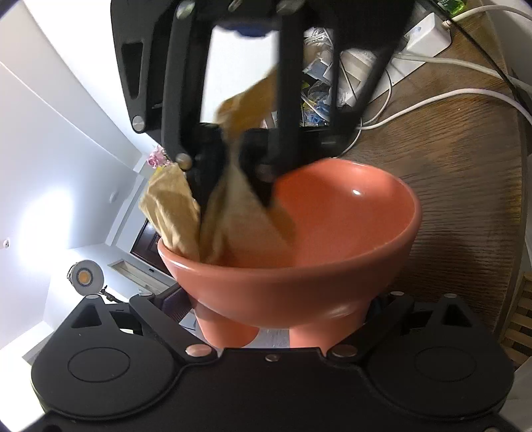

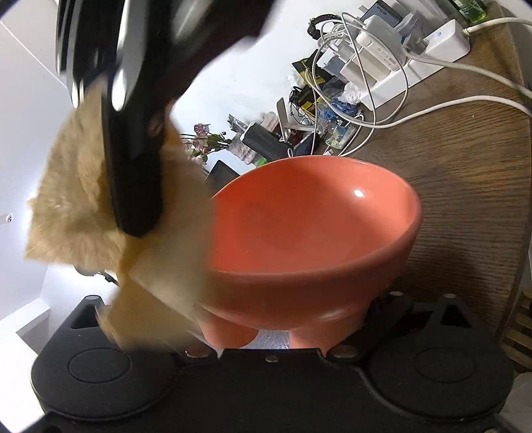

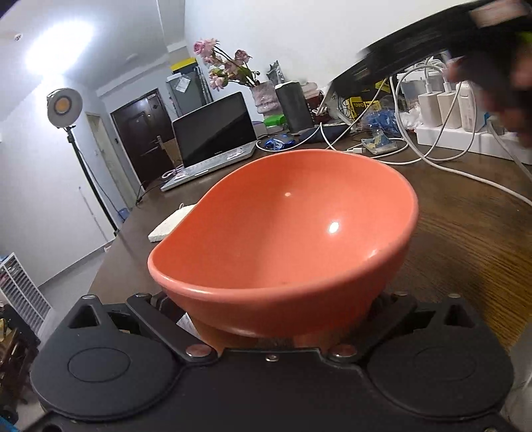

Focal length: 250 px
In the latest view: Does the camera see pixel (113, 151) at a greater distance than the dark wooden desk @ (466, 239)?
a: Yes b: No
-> a
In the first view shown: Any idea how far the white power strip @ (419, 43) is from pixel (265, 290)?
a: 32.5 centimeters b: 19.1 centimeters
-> a
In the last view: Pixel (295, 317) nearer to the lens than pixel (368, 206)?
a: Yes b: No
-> a
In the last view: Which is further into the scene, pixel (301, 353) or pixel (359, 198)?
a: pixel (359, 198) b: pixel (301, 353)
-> a
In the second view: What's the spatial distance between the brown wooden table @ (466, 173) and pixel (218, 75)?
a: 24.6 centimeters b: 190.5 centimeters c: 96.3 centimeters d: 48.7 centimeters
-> c
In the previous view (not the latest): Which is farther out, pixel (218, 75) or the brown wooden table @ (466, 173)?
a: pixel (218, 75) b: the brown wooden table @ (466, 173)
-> a
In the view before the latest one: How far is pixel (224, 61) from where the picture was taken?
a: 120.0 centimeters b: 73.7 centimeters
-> b
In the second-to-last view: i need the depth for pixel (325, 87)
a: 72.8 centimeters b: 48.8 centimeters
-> b
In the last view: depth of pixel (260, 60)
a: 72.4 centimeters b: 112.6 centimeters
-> b
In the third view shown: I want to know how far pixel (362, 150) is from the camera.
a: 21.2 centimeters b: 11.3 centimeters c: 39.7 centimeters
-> c
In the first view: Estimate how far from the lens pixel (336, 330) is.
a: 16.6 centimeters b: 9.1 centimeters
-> b
